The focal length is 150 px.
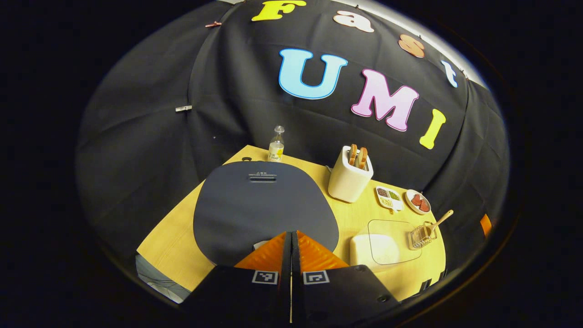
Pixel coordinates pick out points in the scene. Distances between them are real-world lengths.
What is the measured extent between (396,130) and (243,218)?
32.47 inches

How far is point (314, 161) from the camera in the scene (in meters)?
0.807

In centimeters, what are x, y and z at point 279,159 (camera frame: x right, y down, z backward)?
(-6.0, -4.0, -64.3)

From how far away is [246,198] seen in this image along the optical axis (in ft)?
0.671

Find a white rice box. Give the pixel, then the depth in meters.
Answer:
(385, 248), 0.325 meters

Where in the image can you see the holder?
(421, 237)

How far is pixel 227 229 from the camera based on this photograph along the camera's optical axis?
15.8 cm

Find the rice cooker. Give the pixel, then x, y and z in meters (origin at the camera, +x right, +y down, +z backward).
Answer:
(255, 205), at (-0.054, 0.063, -0.198)

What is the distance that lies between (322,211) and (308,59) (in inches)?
28.67

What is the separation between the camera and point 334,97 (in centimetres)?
60.8

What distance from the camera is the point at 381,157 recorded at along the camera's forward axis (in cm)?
71.3

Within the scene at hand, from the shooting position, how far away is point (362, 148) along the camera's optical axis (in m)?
0.512

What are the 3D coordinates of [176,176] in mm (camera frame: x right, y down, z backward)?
(-726, 69, -688)

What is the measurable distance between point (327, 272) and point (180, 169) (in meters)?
0.972

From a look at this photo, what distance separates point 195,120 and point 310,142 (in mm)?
686

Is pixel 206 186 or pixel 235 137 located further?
pixel 235 137

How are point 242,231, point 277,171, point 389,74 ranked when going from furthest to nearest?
1. point 389,74
2. point 277,171
3. point 242,231

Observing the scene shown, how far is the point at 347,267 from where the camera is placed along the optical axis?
6.6 cm

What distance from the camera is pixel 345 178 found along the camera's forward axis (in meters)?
0.479

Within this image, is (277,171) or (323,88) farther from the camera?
(323,88)
